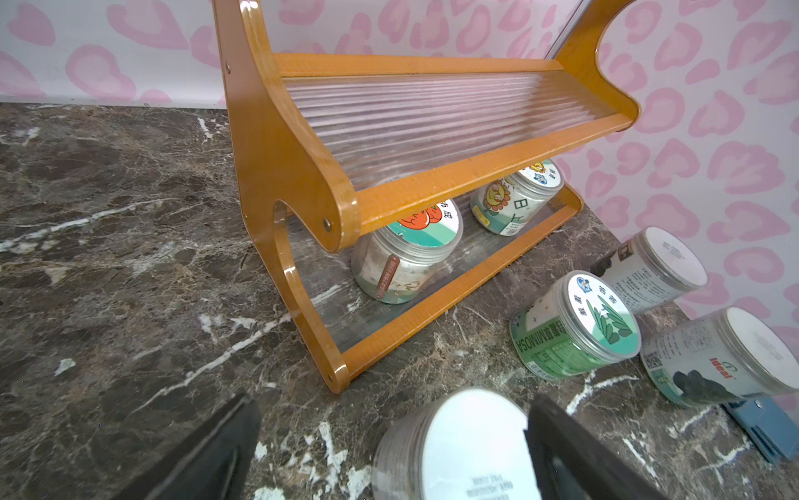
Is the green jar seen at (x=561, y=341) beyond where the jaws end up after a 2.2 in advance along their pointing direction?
Yes
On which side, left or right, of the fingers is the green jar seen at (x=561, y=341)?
Right, no doubt.
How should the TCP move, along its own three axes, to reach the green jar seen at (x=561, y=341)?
Move 6.5 in right, 4.2 in down and 5.5 in forward.
